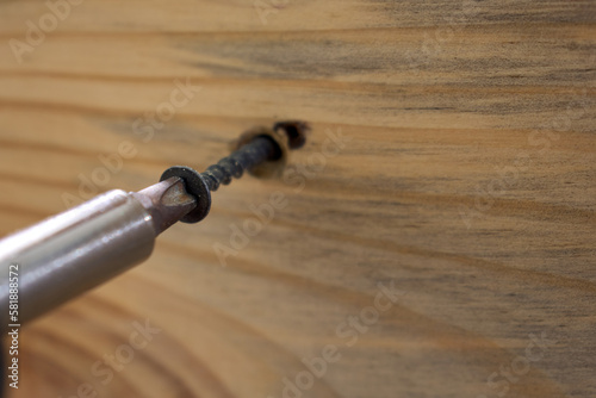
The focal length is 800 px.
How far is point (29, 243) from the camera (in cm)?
9.9
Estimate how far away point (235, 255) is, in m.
0.155
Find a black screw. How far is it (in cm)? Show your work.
Location: (234, 166)
Opposite edges: (181, 219), (306, 124)
Span in pixels = √((306 - 181)² + (219 - 124)²) = 157 px
Physical span ≈ 2.5 cm
Depth = focal length · physical span / span in pixels = 800 · 2.5 / 157 = 12.7 cm
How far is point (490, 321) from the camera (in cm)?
13.4
